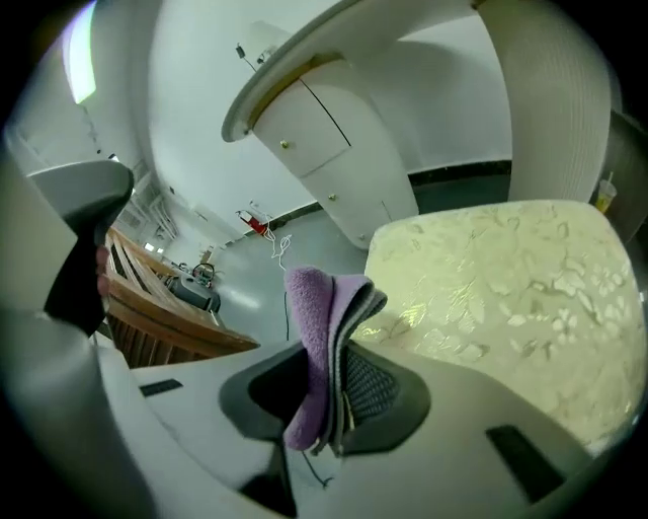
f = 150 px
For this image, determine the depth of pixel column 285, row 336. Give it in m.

From the lens, pixel column 285, row 336 is about 0.820 m away.

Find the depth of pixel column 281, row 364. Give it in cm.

From the viewpoint of this photo, pixel column 281, row 364 is 6.8 cm away.

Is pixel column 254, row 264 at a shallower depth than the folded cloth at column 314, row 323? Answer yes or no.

no

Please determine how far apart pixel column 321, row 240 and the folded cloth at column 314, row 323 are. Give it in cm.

The direct distance between pixel column 321, row 240 and the folded cloth at column 314, row 323 works out to 102.4 cm.

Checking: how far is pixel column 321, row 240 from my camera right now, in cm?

The camera sees pixel column 321, row 240 at a depth of 109.4 cm.

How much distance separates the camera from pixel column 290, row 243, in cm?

Along the camera's viewing axis, pixel column 290, row 243 is 138.9 cm out.

